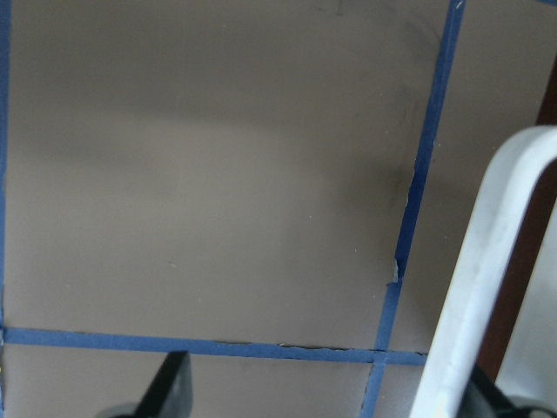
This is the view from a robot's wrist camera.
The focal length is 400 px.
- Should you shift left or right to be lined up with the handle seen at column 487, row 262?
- From what I can see, right.
